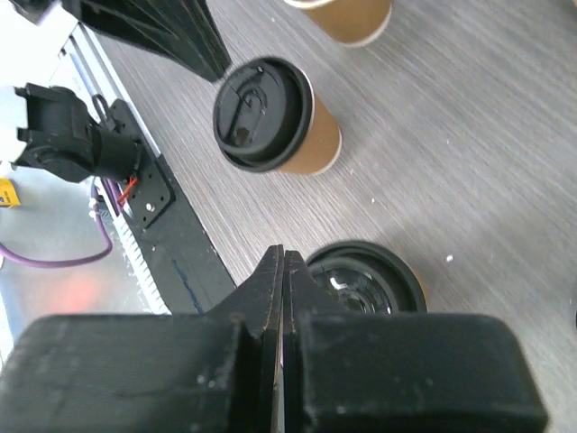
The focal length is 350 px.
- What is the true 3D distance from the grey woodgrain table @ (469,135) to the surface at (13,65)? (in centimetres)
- 72 centimetres
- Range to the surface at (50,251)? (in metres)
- 0.58 metres
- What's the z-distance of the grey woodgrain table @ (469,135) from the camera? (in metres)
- 0.28 metres
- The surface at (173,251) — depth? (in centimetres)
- 44 centimetres
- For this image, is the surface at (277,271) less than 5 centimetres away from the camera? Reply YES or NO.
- NO
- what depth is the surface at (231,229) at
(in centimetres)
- 40 centimetres
